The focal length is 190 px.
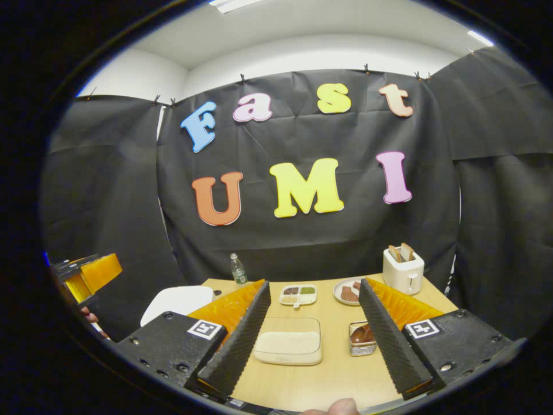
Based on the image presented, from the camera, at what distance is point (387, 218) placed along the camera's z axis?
837mm

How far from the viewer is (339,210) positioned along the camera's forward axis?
898mm

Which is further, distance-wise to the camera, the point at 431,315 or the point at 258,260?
the point at 258,260

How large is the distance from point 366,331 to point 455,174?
43.82 inches

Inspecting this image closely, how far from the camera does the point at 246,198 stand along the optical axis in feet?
3.214

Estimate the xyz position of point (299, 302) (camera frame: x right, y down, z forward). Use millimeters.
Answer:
(76, 440, 664)

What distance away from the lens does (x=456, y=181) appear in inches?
27.75

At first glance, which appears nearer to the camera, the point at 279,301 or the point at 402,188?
the point at 279,301

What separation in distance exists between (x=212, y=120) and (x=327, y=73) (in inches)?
32.15

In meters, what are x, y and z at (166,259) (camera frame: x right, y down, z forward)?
(-0.703, 0.343, 0.954)

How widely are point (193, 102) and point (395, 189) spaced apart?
1.366 meters

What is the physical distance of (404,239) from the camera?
81.9cm

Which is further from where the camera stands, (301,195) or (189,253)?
(189,253)

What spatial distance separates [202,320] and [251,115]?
111.4 centimetres

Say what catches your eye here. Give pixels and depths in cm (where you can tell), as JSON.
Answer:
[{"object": "wire chopstick holder", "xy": [361, 340]}, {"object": "rice container", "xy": [288, 347], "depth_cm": 40.0}, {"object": "plate", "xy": [338, 295], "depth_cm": 65.7}]

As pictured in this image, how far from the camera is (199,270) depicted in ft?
3.452

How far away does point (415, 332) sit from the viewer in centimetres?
4.5

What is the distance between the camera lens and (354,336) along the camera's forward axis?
0.337m
